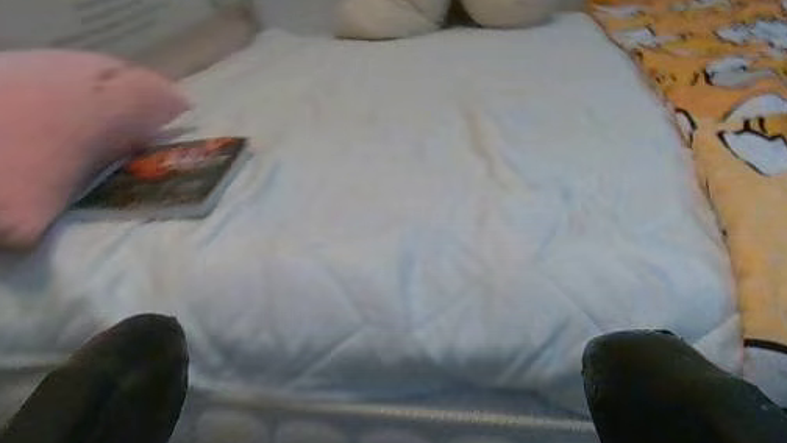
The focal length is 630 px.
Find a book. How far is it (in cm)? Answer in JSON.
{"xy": [172, 180], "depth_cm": 65.2}
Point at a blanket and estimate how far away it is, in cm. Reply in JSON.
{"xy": [739, 60], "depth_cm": 87.1}
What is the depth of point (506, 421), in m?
0.454
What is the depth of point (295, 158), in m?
0.714
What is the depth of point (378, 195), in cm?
60.8
